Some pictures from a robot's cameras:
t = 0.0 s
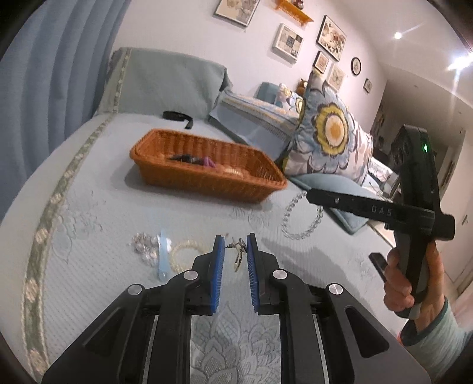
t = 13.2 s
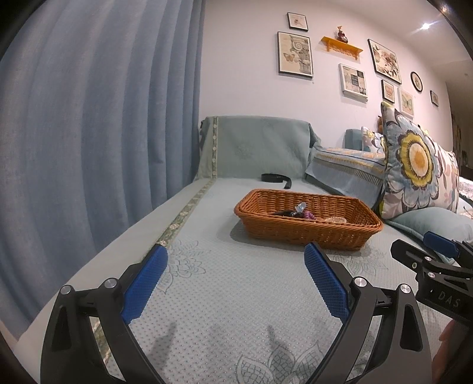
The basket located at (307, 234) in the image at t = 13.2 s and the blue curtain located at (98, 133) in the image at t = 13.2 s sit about 538mm from each other.
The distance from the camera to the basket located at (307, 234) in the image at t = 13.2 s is 297mm.
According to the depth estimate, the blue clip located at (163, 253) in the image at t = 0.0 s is 194mm from the camera.
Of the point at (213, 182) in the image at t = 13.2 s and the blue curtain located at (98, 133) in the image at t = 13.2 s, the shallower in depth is the blue curtain located at (98, 133) in the image at t = 13.2 s.
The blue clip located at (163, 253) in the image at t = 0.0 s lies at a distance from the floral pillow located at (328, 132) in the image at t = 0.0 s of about 568mm.
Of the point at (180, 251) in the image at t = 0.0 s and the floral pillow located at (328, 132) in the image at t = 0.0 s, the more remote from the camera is the floral pillow located at (328, 132) in the image at t = 0.0 s.
